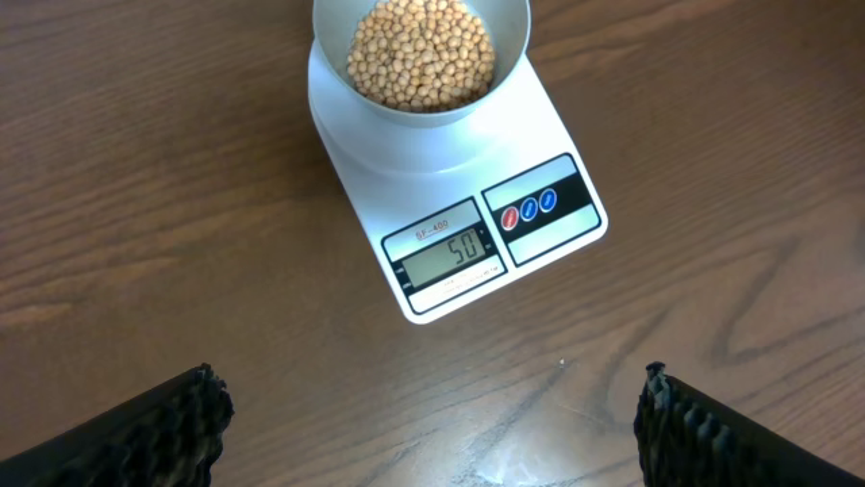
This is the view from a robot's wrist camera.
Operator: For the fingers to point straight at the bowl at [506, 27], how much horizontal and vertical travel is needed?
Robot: right: 4.3 centimeters / up: 7.4 centimeters
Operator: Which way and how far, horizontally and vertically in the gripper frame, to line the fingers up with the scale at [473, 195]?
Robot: right: 2.5 centimeters / down: 2.6 centimeters
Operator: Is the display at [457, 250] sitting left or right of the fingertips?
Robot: right
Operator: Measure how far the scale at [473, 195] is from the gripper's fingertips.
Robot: 20.6 centimeters
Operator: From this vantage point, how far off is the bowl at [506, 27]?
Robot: 26.6 centimeters
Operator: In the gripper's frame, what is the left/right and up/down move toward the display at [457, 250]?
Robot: right: 1.4 centimeters / down: 5.8 centimeters
